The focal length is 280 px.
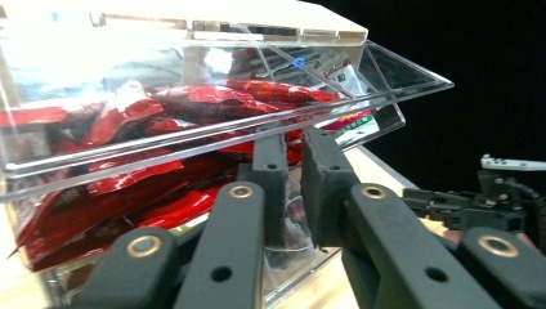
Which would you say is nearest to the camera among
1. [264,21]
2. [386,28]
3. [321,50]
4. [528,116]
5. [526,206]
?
[264,21]

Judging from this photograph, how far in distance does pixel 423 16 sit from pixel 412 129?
435mm

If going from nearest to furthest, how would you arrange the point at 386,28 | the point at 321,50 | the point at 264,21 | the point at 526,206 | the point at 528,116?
the point at 264,21, the point at 321,50, the point at 526,206, the point at 528,116, the point at 386,28

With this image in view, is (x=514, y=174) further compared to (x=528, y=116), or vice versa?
(x=528, y=116)

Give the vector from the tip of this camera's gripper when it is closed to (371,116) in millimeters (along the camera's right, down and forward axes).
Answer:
(75, -35, 129)

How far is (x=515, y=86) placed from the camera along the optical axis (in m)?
0.90

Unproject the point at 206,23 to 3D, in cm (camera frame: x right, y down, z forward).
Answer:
(-3.7, -7.2, 15.4)

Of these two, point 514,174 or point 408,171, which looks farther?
point 408,171

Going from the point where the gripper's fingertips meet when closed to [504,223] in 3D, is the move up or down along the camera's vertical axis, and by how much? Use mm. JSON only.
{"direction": "down", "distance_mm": 78}

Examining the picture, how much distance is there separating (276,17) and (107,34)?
0.376 feet

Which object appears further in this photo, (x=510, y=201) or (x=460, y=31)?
(x=460, y=31)

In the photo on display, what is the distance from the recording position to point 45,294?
15.3 cm

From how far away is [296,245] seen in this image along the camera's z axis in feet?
0.88

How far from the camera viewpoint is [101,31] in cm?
12.6

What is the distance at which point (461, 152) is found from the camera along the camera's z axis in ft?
3.55

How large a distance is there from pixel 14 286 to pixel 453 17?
1.24m

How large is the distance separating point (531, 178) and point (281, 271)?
320mm

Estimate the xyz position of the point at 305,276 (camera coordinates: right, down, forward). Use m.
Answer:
(0.029, 0.108, 0.248)

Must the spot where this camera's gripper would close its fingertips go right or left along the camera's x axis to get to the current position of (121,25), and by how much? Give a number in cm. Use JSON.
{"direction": "left", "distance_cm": 8.1}

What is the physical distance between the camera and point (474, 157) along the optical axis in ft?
3.46

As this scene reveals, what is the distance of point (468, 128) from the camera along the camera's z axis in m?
1.04

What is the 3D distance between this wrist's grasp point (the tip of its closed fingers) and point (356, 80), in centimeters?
15.7

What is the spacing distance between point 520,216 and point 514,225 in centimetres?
1.4

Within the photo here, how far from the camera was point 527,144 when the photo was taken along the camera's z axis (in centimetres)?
93.5

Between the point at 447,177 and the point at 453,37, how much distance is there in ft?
1.77

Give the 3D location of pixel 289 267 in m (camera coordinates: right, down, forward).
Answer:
(0.014, 0.101, 0.251)

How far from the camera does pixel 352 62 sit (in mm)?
246
